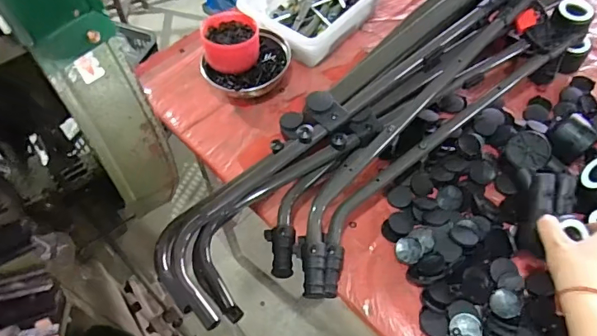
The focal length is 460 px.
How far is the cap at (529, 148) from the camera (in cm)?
63.1
